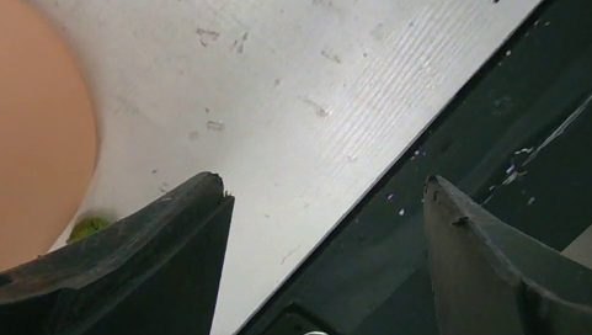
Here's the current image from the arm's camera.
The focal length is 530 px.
Is point (x=249, y=269) less than 1000 millimeters from the camera?
A. Yes B. No
A. Yes

From where this photo was taken, how far away is point (x=304, y=67)?
A. 339 millimeters B. 706 millimeters
A. 339 millimeters

What's the distance between point (x=106, y=35) and point (x=184, y=127)?
A. 38 millimeters B. 76 millimeters C. 152 millimeters D. 19 millimeters
B. 76 millimeters

Between point (x=249, y=269) and point (x=47, y=59), how far is it?
A. 123 millimeters B. 76 millimeters C. 199 millimeters D. 47 millimeters
C. 199 millimeters

How far off is point (x=47, y=59) from whoever took this picture?
A. 158 millimeters B. 235 millimeters C. 350 millimeters
C. 350 millimeters

